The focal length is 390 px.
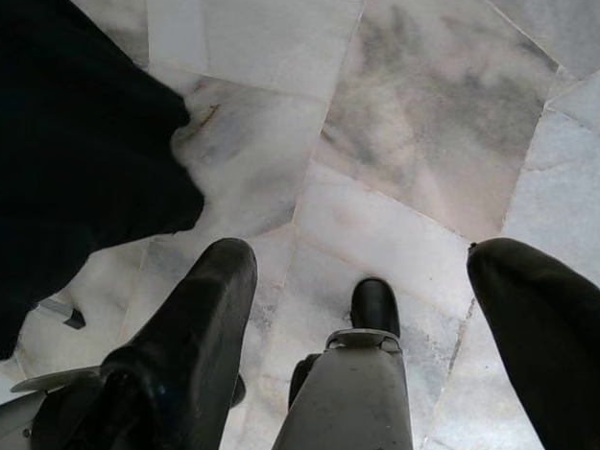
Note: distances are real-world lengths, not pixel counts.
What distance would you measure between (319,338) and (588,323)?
596 millimetres

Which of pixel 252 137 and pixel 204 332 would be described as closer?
pixel 204 332

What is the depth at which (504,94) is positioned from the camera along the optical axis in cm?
58.5

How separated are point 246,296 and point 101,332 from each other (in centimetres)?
74.0

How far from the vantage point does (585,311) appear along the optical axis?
0.213 ft

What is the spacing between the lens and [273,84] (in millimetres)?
658

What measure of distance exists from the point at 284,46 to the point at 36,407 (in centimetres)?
60.1

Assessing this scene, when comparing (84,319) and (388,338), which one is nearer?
(388,338)

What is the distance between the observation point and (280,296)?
0.65 meters

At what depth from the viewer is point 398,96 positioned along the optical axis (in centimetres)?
61.4

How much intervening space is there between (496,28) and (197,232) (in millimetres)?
587

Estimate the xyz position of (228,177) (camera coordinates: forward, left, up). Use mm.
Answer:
(673, 125, 84)

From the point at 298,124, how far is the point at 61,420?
504 millimetres

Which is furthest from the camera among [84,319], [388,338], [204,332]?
[84,319]

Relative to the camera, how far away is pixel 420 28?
0.61 m

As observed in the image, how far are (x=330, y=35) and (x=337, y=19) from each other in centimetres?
2.7

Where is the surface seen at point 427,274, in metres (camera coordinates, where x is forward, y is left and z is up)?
(0.602, -0.200, -0.078)

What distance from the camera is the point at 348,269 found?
0.63 m

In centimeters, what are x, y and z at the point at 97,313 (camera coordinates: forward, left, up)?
(71.8, 37.7, -16.4)

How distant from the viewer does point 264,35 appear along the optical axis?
0.66 m

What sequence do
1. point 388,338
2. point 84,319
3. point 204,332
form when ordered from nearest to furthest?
point 204,332 → point 388,338 → point 84,319

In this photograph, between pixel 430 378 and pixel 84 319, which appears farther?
pixel 84 319

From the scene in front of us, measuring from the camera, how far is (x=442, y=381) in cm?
59.7
